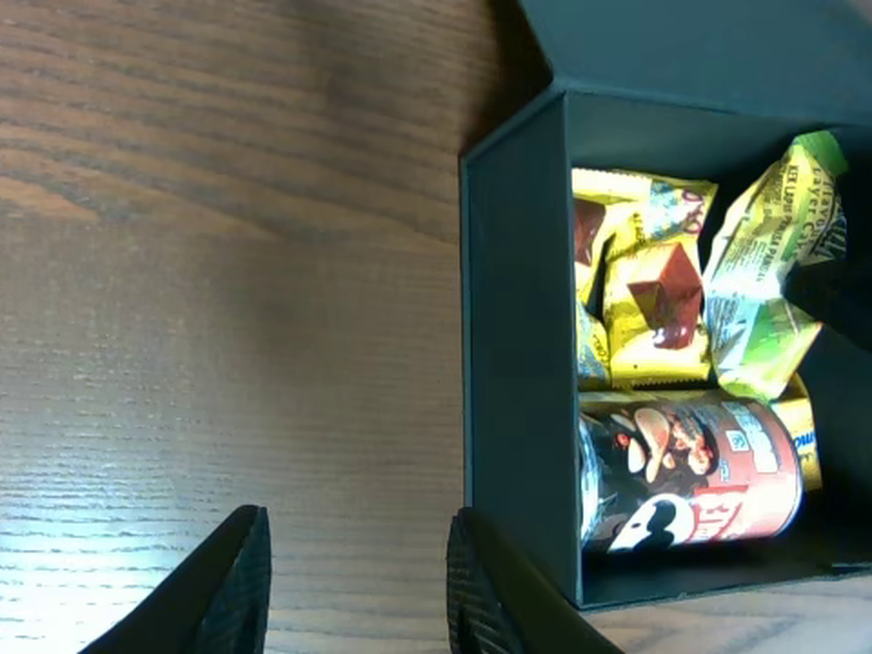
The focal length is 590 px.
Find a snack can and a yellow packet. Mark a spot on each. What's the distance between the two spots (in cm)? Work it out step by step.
Snack can: at (691, 473), depth ≈ 21.9 cm
Yellow packet: at (660, 355), depth ≈ 25.7 cm
Gap across the image ≈ 4.3 cm
Depth gap = 25.7 − 21.9 = 3.8 cm
Distance = √(gap across the image² + depth gap²) = √(4.3² + 3.8²) = 5.7 cm
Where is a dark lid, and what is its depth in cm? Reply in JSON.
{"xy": [769, 57], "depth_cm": 24.8}
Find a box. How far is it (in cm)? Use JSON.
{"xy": [696, 80], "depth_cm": 22.4}
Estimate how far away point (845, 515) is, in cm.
29.0
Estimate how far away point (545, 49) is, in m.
0.209
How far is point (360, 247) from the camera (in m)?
0.268
